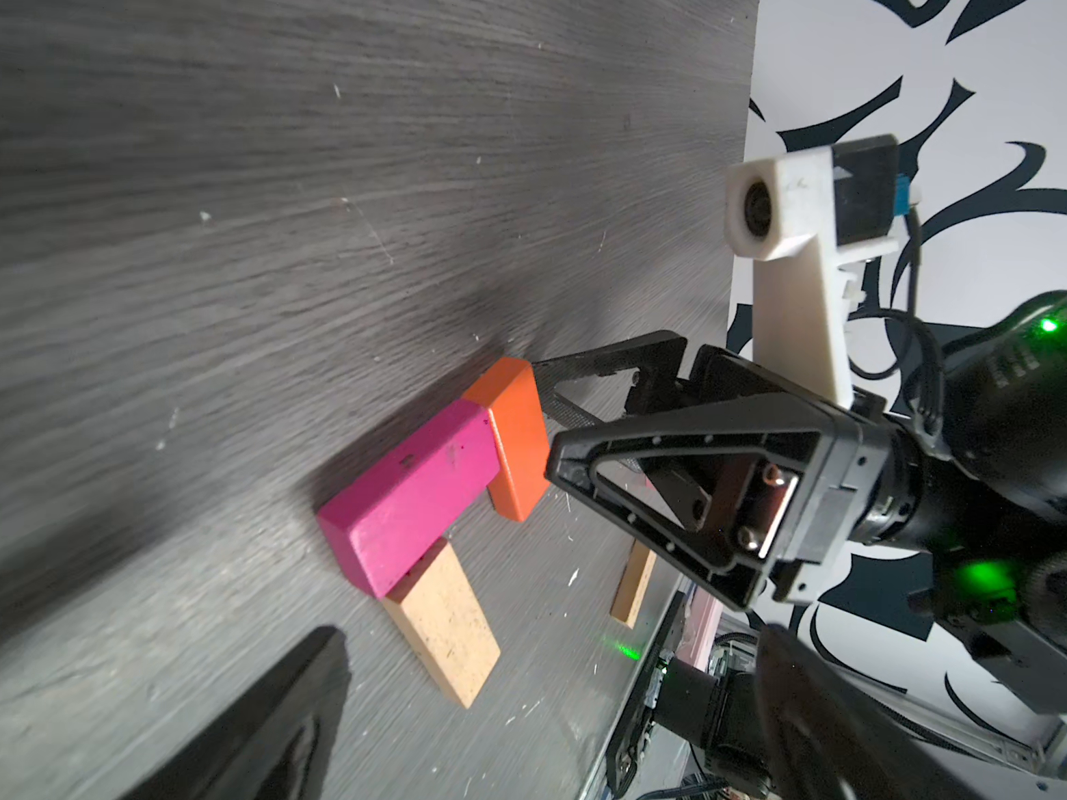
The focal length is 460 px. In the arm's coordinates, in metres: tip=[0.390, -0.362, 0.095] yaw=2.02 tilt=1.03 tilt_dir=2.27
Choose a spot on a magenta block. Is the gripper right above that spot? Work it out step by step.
Magenta block: at (415, 498)
Spot straight below the gripper: (357, 560)
Gap right in the picture: about 0.020 m
Gap up in the picture: about 0.009 m
Picture right, in the arm's axes = (cos(yaw), sin(yaw)) = (cos(2.02), sin(2.02)) = (-0.434, 0.901)
Picture up, in the arm's axes = (-sin(yaw), cos(yaw)) = (-0.901, -0.434)
Move = gap right * picture right + gap up * picture up = 0.020 * (-0.434, 0.901) + 0.009 * (-0.901, -0.434) = (-0.017, 0.014) m
New position = tip + move = (0.390, -0.362) + (-0.017, 0.014) = (0.373, -0.348) m
Distance to move = sqrt((-0.017)^2 + 0.014^2) = 0.022 m
Lined up (within 0.02 m)? 0.022 >= 0.02, so no
